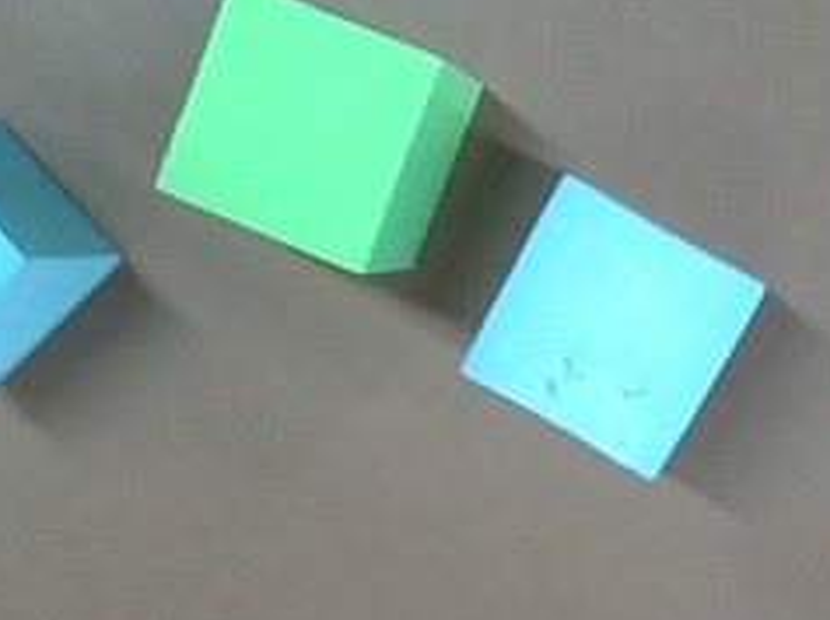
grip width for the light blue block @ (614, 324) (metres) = 0.060
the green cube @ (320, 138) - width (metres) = 0.074
